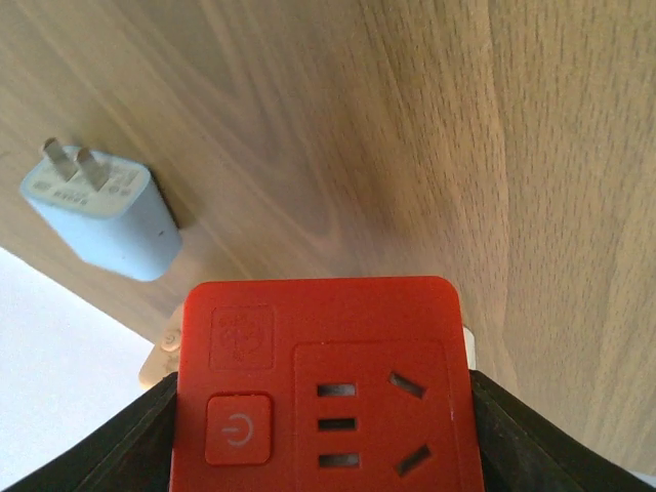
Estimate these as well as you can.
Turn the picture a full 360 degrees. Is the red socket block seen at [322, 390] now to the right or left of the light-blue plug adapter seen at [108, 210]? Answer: right
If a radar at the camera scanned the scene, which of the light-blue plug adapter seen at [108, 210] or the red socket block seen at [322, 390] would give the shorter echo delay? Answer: the red socket block
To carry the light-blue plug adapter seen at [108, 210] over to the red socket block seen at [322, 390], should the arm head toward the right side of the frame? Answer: yes
